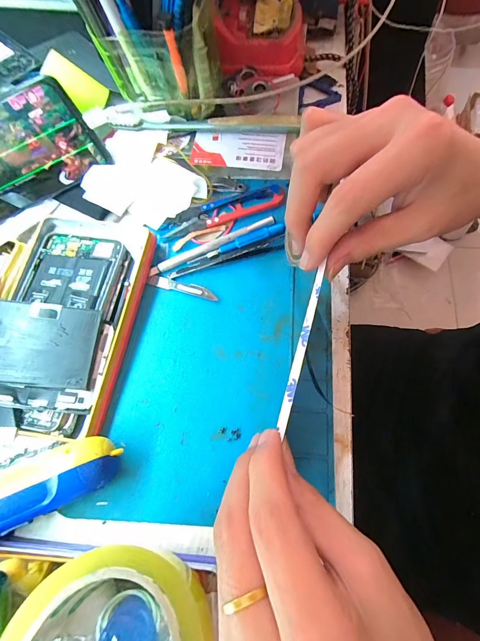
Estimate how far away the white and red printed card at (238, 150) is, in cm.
30.2
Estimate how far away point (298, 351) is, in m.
0.18
